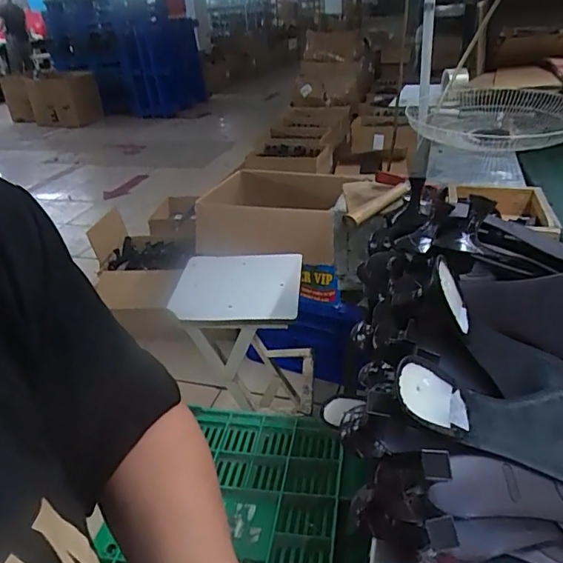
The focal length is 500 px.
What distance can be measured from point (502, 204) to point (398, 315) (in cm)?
52.1

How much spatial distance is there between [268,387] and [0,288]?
1.552 m

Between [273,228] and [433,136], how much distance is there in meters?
0.561

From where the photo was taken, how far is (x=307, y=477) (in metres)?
0.725

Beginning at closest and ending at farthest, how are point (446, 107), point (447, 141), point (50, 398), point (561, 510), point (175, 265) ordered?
point (50, 398)
point (561, 510)
point (447, 141)
point (446, 107)
point (175, 265)

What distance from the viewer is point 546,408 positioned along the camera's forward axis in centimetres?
41.2

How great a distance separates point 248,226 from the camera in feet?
5.519

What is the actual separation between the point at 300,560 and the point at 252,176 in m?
1.546

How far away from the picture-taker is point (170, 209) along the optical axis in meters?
2.558

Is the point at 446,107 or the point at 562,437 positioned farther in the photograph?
the point at 446,107

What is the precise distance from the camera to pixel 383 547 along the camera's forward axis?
1.293 ft

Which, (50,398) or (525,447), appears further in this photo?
(525,447)

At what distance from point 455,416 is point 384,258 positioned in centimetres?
19.2

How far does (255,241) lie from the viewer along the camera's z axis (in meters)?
1.687

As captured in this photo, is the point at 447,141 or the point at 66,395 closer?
the point at 66,395

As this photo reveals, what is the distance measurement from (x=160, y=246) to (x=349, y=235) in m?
1.405

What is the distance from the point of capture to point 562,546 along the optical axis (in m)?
0.361

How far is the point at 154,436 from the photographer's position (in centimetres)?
33.2

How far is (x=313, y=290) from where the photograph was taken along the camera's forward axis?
1658 millimetres

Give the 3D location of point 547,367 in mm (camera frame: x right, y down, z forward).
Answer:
(236, 76, 446)

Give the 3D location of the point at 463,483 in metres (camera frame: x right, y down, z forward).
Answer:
(0.133, 0.148, 0.369)

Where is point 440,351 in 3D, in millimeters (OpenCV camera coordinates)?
(138, 61, 436)

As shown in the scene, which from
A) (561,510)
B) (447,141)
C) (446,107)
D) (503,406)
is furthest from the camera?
(446,107)
